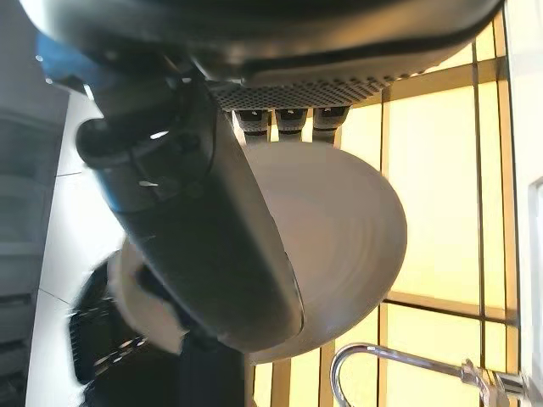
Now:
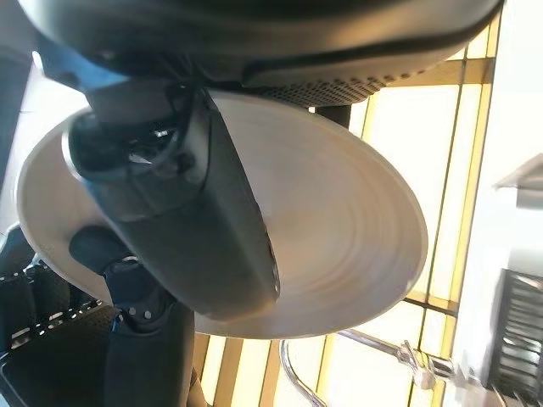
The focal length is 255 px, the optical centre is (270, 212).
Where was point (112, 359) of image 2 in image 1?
out of view
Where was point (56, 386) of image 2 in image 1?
out of view
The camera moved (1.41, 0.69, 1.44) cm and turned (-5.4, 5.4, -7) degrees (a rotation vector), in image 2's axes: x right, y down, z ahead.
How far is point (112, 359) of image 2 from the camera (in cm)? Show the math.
Match in image 1: out of view, so can't triangulate
Depth ≈ 12.7 cm
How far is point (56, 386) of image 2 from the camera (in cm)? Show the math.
Match in image 1: out of view, so can't triangulate
Depth ≈ 15.6 cm
